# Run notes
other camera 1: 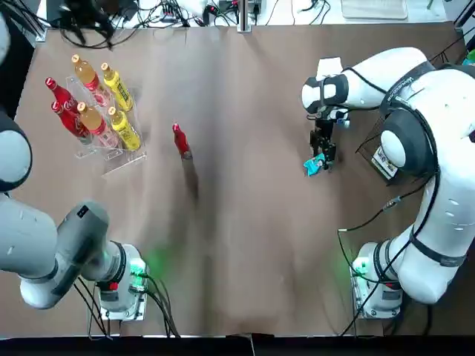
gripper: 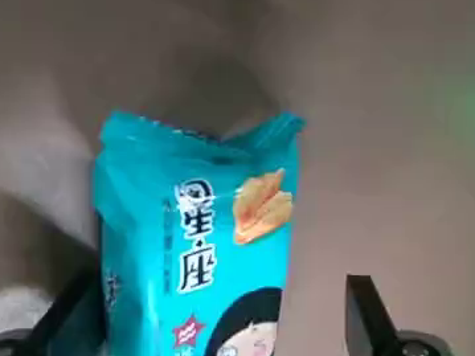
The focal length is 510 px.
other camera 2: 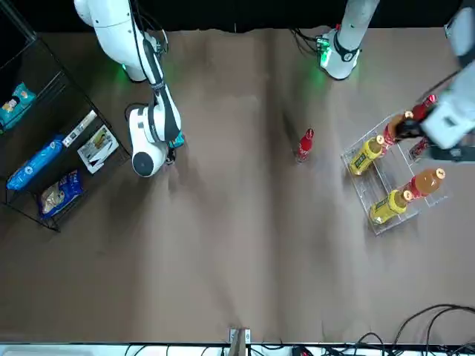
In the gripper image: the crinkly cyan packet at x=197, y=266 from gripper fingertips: 3 cm
